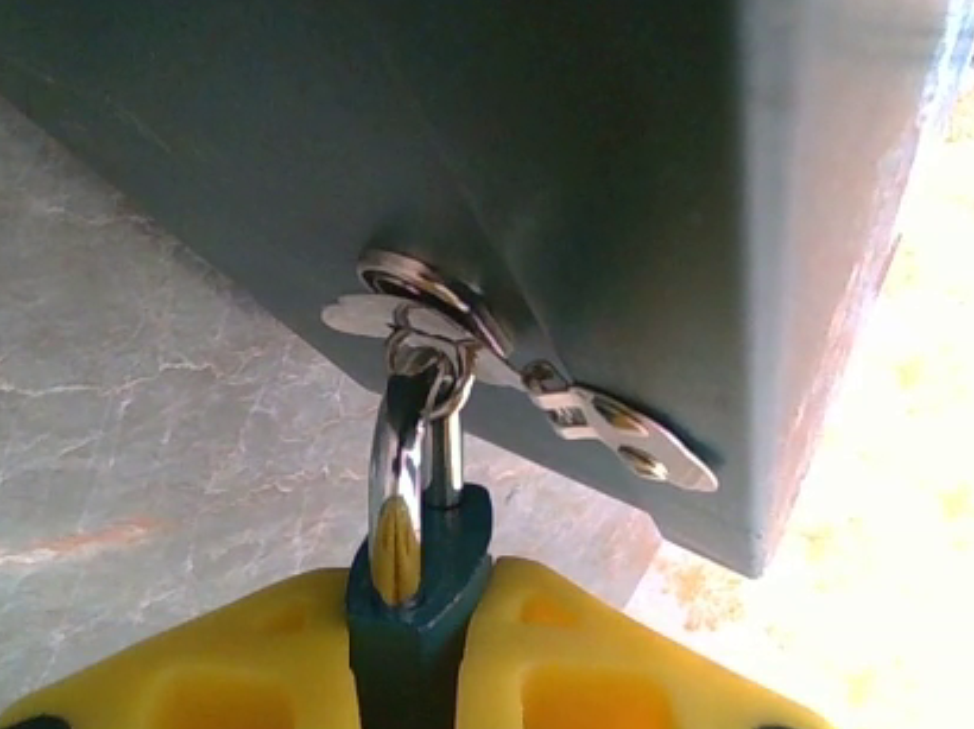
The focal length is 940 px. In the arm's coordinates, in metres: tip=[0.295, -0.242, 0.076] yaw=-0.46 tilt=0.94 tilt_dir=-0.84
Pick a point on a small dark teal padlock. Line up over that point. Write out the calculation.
Small dark teal padlock: at (414, 592)
Spot straight below the gripper: (20, 336)
Offset right in the picture: about -0.005 m, after correcting for the viewing angle (in raw pixels, the point is right of the landing spot)
Offset up in the picture: about 0.017 m, after correcting for the viewing angle (in raw pixels, the point is below the landing spot)
Picture right, in the arm's axes = (cos(yaw), sin(yaw)) = (cos(-0.46), sin(-0.46)) = (0.896, -0.444)
Picture up, in the arm's axes = (-sin(yaw), cos(yaw)) = (0.444, 0.896)
Move = offset right * picture right + offset up * picture up = -0.005 * (0.896, -0.444) + 0.017 * (0.444, 0.896) = (0.003, 0.017) m
Target = tip + move = (0.295, -0.242) + (0.003, 0.017) = (0.298, -0.225) m
Distance to move = sqrt(0.003^2 + 0.017^2) = 0.017 m
Already lined up (within 0.02 m)? 0.017 < 0.02, so yes
